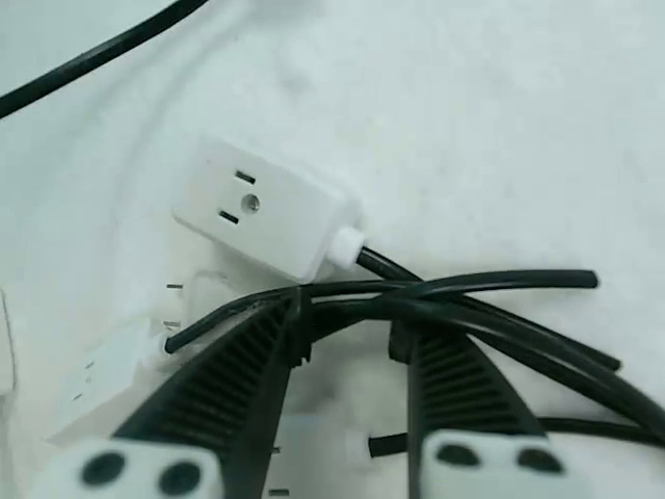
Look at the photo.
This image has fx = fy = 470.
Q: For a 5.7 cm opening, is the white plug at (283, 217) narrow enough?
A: Yes
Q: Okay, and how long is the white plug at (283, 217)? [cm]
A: 5.2 cm
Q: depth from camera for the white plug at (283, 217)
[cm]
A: 12.2 cm
